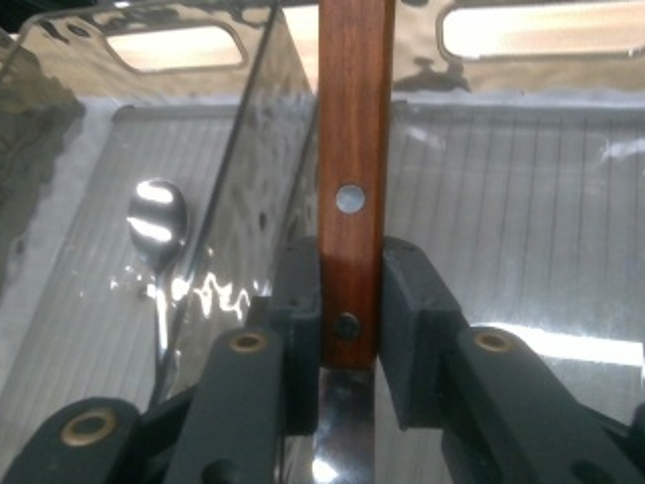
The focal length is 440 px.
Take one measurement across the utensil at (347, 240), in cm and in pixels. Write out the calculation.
True size ~ 1.3 cm
Edges: (317, 240), (381, 241)
Size in pixels = sqrt((381 - 317)**2 + (241 - 240)**2) = 64 px
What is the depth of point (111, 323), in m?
0.241
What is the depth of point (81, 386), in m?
0.231
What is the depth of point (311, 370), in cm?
7.4
